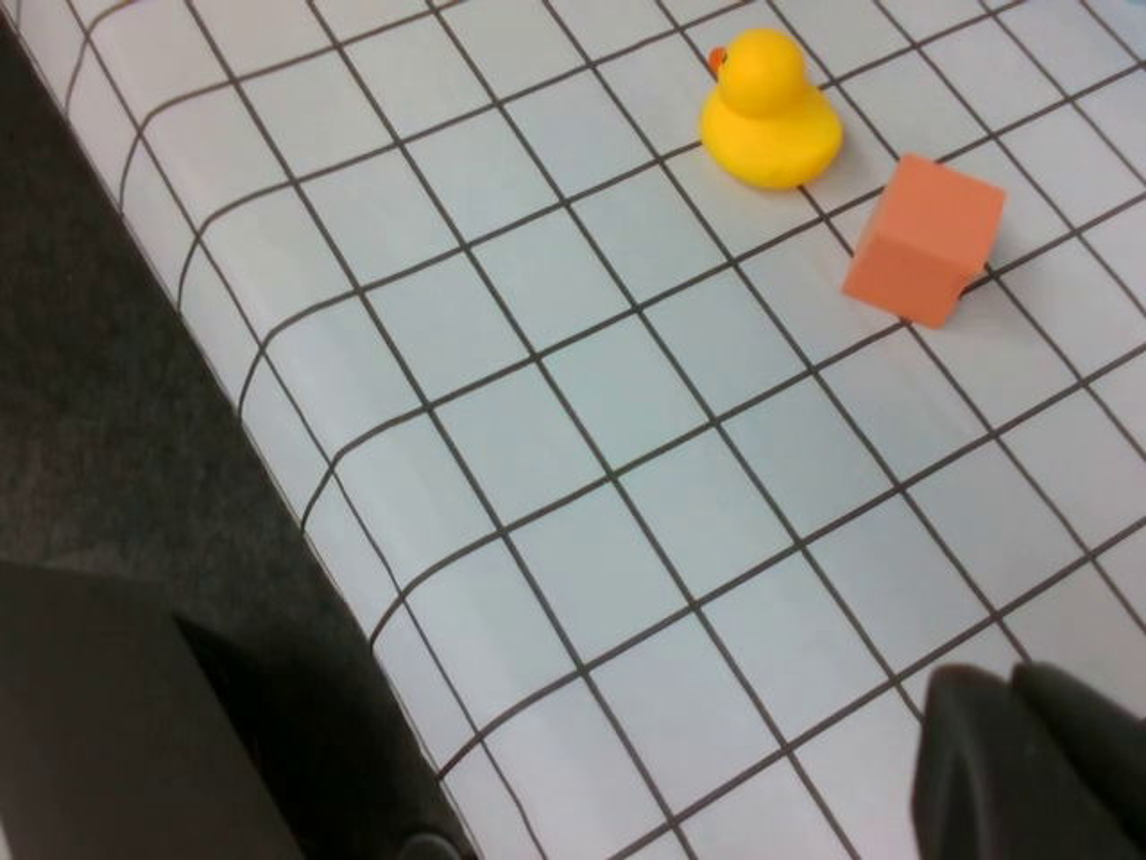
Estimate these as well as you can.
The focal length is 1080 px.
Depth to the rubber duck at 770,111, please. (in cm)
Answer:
Approx. 37.7 centimeters
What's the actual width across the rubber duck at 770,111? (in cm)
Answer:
Approx. 4.2 centimeters
